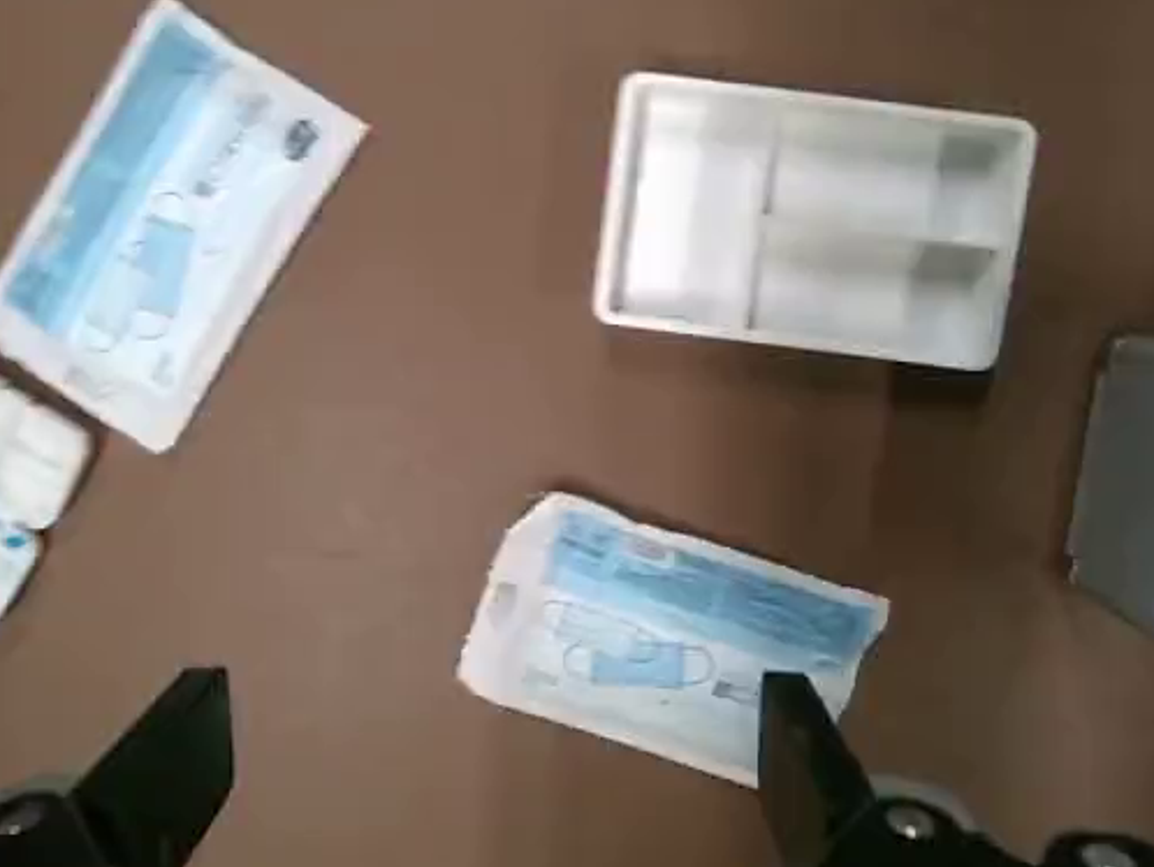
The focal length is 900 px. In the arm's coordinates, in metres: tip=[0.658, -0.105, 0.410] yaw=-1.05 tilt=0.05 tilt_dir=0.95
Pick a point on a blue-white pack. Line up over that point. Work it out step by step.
Blue-white pack: pixel (666, 631)
Where the gripper would land: (560, 420)
Offset right in the picture ≈ 0.067 m
Offset up in the picture ≈ -0.131 m
Picture right, in the arm's axes = (cos(yaw), sin(yaw)) = (cos(-1.05), sin(-1.05)) = (0.498, -0.867)
Picture up, in the arm's axes = (-sin(yaw), cos(yaw)) = (0.867, 0.498)
Move = offset right · picture right + offset up · picture up = 0.067 · (0.498, -0.867) + (-0.131) · (0.867, 0.498) = (-0.080, -0.123) m
New position = tip + move = (0.658, -0.105) + (-0.080, -0.123) = (0.578, -0.228) m
Length of the move = √((-0.080)² + (-0.123)²) = 0.147 m
Lined up to begin with (within 0.02 m)? 0.147 ≥ 0.02, so no
